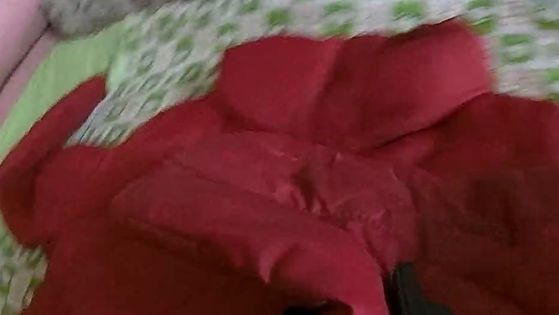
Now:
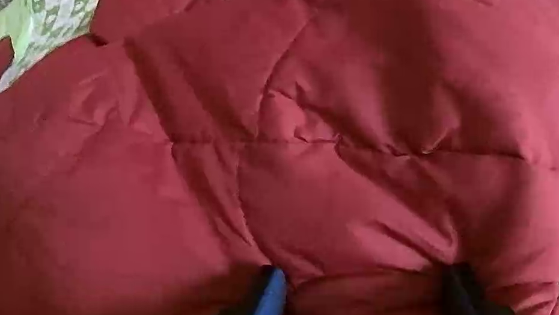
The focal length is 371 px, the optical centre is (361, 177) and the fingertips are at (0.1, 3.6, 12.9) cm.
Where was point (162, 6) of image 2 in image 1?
[293, 93]
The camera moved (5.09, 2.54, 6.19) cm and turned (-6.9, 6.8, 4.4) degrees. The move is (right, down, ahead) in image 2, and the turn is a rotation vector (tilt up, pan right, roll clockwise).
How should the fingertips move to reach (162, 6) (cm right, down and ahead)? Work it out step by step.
Same point in image 1: (293, 93)
Lens distortion: too large to triangulate
Depth by eye ≈ 23.9 cm
Right of the camera ≈ -15.7 cm
Down from the camera ≈ -13.4 cm
From the fingertips = (right, down, depth) − fingertips = (-15.7, -13.4, 23.9) − (0.1, 3.6, 12.9) = (-15.8, -17.0, 11.0) cm
Between the fingers? no
